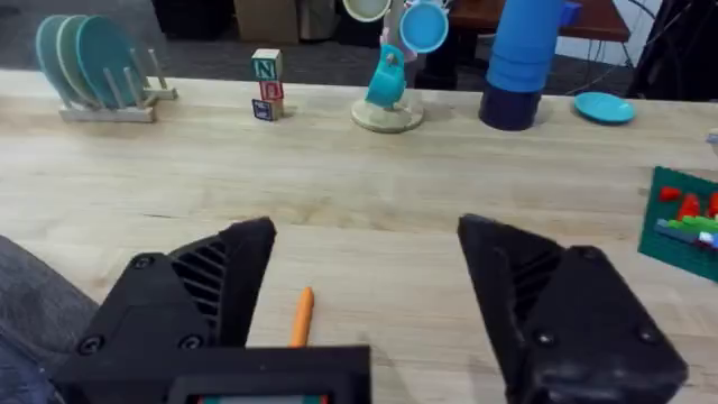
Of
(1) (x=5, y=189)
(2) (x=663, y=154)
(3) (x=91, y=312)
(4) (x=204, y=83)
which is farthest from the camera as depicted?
(4) (x=204, y=83)

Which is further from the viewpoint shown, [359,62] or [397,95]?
[359,62]

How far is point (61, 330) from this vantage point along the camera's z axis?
253 millimetres

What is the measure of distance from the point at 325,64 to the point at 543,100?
240.0cm

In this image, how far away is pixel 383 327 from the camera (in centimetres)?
32.0

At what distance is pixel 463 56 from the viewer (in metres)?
2.63

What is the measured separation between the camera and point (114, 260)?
36.9 cm

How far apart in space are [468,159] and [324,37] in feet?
9.61

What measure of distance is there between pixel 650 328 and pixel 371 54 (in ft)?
9.95

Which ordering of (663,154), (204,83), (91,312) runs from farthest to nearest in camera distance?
(204,83), (663,154), (91,312)

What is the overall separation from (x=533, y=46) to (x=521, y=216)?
0.670 ft

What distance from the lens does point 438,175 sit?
468 millimetres

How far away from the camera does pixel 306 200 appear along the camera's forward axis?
1.424 feet

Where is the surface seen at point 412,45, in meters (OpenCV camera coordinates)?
(0.058, -0.180, 0.491)

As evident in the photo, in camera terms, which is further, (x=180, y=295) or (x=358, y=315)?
(x=358, y=315)

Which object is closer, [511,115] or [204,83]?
[511,115]

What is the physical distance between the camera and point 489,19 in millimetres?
1218

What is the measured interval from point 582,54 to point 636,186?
2709 mm

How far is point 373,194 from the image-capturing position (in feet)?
1.45

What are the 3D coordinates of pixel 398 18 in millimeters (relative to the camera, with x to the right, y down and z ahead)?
(41, -211, 487)

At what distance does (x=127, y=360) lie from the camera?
0.332 feet

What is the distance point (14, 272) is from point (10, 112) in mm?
433

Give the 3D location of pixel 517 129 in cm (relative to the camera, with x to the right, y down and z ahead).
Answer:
(20.3, -8.8, 54.3)
